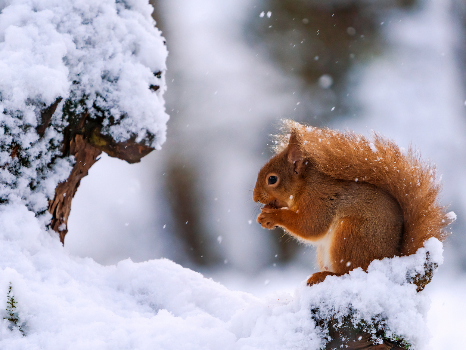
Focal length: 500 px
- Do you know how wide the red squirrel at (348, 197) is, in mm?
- 224 millimeters
